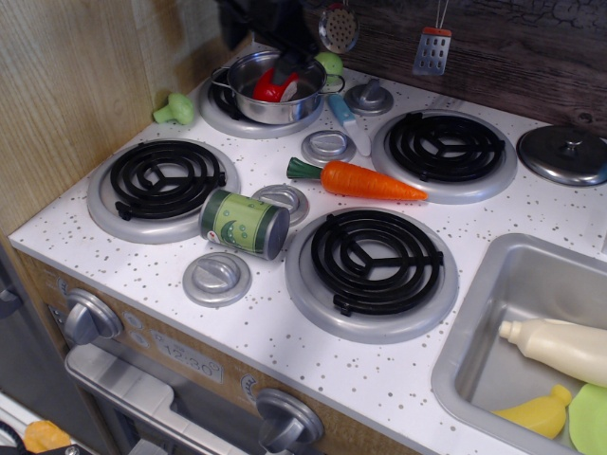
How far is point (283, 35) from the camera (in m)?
0.470
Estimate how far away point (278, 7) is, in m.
0.441
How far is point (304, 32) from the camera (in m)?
0.475
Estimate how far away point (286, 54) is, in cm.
48.2
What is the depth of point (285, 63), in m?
0.488
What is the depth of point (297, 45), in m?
0.470
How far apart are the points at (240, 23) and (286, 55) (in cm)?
5.9
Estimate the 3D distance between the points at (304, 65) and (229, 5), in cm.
8.0
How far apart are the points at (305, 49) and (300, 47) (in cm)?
0.5
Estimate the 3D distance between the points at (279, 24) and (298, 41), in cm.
2.0
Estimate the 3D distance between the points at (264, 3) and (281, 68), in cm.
6.3
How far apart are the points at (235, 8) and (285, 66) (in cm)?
6.3
